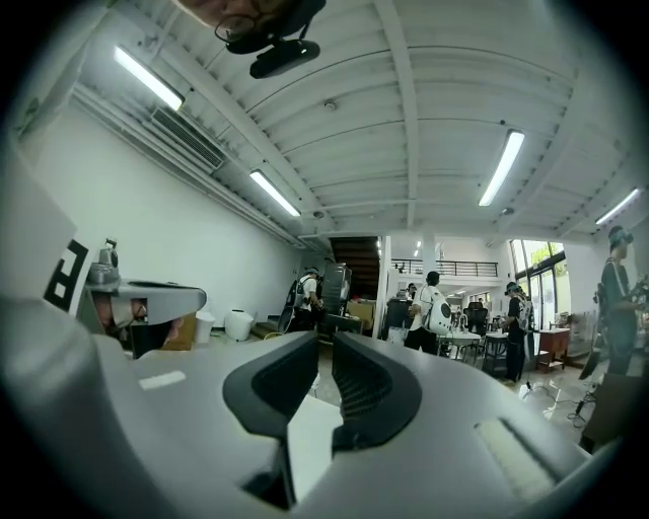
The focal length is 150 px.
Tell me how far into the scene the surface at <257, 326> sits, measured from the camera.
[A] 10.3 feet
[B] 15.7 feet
A
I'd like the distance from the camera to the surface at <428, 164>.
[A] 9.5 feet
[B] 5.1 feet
B
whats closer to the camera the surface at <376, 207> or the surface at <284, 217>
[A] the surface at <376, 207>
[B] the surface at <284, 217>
A
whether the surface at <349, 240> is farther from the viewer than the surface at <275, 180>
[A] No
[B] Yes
B
